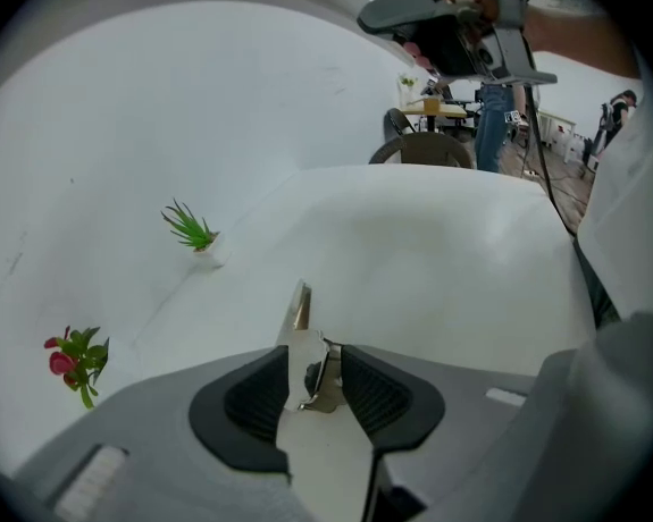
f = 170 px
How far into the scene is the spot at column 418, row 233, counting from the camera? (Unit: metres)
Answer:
0.201 metres
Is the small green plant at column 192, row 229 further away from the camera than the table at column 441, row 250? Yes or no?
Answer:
yes
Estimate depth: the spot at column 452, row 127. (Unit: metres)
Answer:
2.259 metres
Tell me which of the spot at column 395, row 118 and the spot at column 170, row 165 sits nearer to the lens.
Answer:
the spot at column 170, row 165
